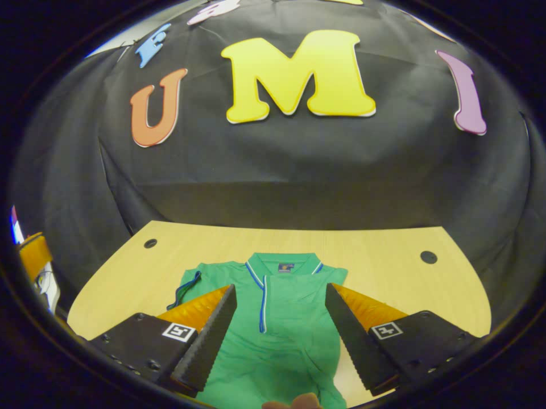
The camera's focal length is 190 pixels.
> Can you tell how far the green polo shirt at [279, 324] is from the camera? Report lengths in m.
The camera sees the green polo shirt at [279, 324] at a depth of 0.263 metres.
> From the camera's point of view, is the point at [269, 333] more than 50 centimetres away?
Nope.
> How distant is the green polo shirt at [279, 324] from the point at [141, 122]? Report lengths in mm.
Between the point at [141, 122] and the green polo shirt at [279, 324], the distance is 794 millimetres.
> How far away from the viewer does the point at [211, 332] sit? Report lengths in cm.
The point at [211, 332] lies at roughly 7.6 centimetres from the camera.
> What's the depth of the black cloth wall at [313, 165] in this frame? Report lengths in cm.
The black cloth wall at [313, 165] has a depth from the camera of 41.3 centimetres.
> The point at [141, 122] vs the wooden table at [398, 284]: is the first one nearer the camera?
Nope.
